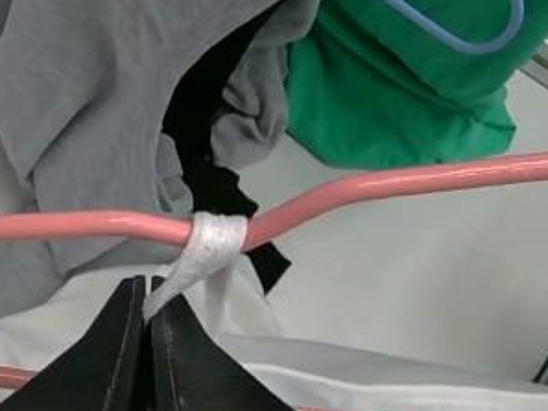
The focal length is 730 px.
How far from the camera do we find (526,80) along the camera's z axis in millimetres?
704

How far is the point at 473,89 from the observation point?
1.766ft

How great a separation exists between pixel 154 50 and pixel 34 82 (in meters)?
0.10

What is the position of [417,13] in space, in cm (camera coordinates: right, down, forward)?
(9.1, -12.4, 48.8)

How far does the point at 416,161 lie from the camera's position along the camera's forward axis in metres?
0.60

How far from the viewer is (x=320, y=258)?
1.830ft

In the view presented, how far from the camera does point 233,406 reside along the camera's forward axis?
8.3 centimetres

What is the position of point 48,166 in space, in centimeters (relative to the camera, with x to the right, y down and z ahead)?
(-13.8, -2.4, 42.9)

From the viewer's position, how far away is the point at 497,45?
1.541ft

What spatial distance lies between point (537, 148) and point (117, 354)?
0.63m

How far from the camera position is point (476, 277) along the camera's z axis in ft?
1.95

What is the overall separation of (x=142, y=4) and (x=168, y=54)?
2.6 centimetres

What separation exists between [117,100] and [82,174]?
0.190 ft

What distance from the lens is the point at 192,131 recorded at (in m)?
0.52

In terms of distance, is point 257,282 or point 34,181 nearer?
point 34,181

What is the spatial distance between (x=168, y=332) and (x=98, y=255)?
349 millimetres

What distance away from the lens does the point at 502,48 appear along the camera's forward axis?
0.48 meters

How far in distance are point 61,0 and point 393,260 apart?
330 mm

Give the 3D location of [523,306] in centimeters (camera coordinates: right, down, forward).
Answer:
(18.9, 7.9, 59.6)
